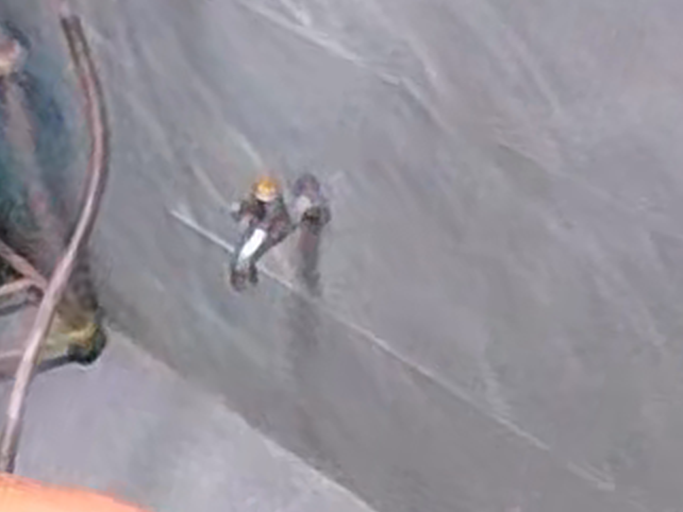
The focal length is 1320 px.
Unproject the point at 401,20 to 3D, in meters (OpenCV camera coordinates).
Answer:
(0.041, -0.160, 0.907)

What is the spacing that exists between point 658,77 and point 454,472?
52.4 centimetres

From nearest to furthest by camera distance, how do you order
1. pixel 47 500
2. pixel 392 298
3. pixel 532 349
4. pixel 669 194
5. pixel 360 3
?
pixel 47 500
pixel 669 194
pixel 360 3
pixel 532 349
pixel 392 298

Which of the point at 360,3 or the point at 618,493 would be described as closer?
the point at 360,3

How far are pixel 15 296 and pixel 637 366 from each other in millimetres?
839

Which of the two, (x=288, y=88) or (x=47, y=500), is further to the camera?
(x=288, y=88)

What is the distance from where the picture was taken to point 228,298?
4.238ft

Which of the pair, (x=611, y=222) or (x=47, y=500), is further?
(x=611, y=222)

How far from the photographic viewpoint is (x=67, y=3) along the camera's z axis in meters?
1.163

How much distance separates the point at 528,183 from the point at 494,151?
32mm

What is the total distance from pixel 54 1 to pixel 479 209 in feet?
1.454

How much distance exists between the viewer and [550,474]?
1.109 meters

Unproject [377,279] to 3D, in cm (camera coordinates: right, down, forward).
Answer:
(3.1, 2.0, 112.3)

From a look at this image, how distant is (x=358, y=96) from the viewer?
0.973m

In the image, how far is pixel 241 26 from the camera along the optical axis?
1033 millimetres

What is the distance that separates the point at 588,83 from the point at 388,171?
0.223m

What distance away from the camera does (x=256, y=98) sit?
1.058 metres

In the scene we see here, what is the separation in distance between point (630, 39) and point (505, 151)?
143 mm

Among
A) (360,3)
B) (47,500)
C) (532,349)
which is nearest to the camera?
(47,500)

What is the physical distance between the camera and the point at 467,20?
0.864 meters

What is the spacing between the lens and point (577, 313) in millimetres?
954

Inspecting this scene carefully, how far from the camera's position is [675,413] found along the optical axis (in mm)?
934

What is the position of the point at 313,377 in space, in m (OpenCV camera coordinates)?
(-0.026, 0.117, 1.283)
